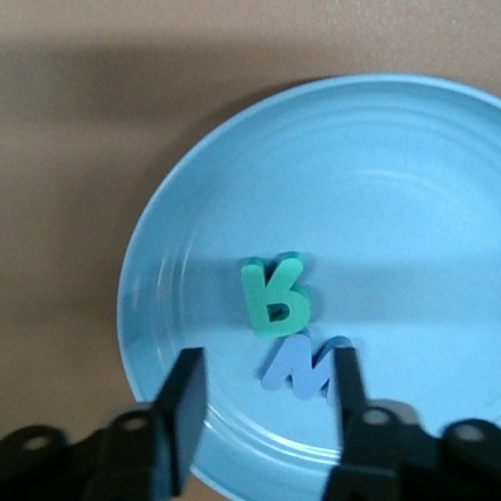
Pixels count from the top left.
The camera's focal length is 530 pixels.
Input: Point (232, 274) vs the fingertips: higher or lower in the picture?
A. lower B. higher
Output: B
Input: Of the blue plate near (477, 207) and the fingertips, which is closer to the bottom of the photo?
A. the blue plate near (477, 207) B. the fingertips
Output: B
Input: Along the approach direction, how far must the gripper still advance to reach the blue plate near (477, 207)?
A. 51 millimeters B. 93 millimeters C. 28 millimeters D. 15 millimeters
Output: A
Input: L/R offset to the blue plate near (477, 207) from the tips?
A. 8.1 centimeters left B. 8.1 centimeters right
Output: B
